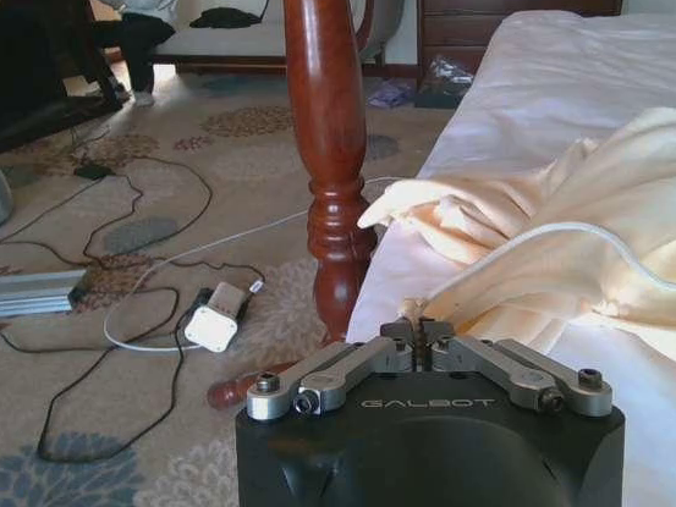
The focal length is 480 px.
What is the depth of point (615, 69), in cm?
82.2
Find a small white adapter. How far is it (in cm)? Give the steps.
Position in the image: (212, 326)
Opposite edges: (202, 345), (236, 287)
Apparent size = √((236 − 202)² + (345 − 287)²) = 67 px
True size ≈ 16.9 cm
Distance = focal length × true size / apparent size = 480 × 16.9 / 67 = 121.1 cm
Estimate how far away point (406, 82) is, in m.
3.261
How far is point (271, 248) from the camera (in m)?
1.532
